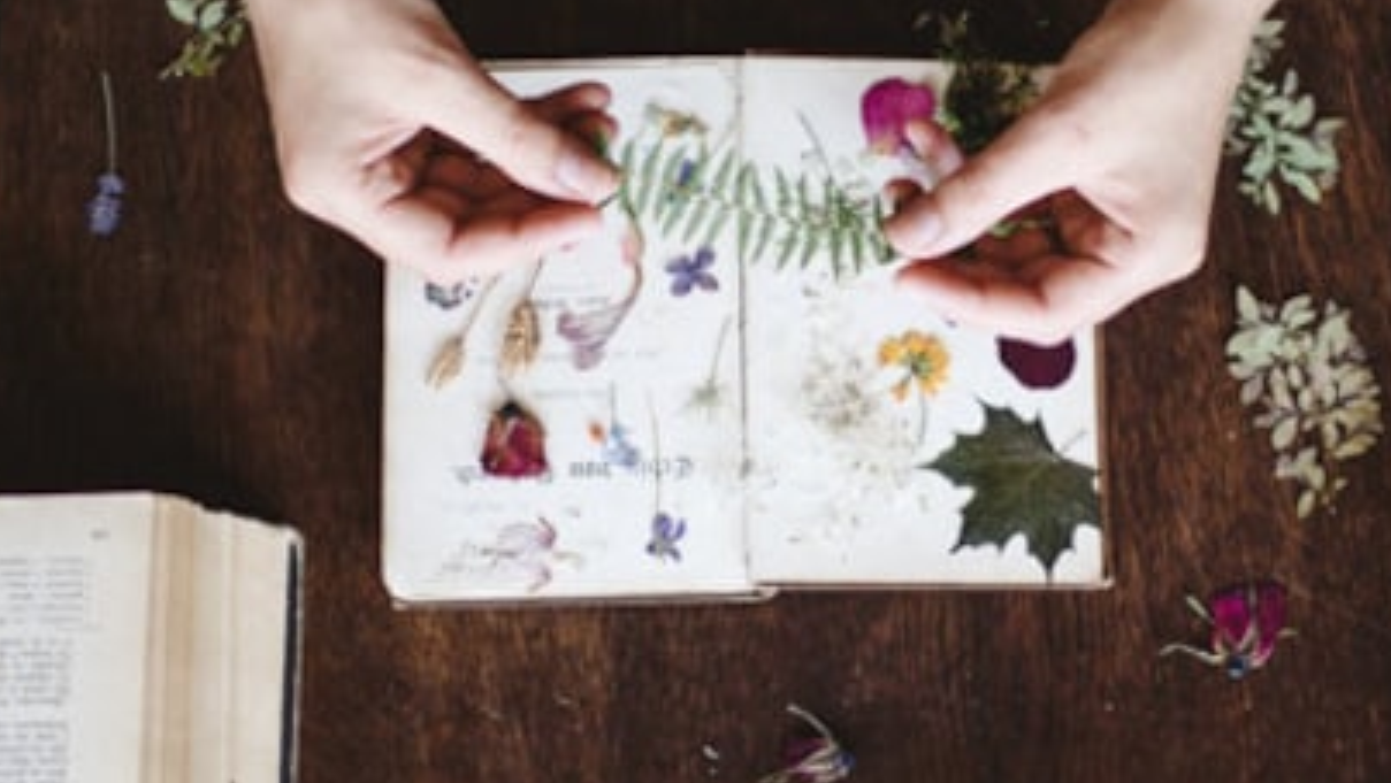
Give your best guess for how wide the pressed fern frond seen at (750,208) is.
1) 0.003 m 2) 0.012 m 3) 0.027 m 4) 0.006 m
3
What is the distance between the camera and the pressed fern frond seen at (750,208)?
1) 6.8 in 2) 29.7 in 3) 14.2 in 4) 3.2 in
2
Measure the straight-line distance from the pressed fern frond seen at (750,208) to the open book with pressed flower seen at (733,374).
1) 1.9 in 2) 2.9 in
1
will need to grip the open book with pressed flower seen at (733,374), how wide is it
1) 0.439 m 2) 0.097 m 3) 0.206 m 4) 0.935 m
3
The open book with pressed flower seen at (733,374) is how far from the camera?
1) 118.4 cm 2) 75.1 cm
2
